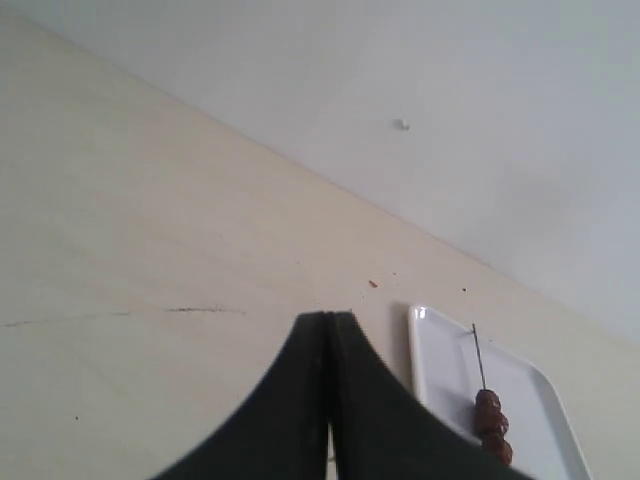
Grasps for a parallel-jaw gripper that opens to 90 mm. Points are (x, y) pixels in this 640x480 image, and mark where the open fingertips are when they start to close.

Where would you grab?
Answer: [[470, 390], [500, 474]]

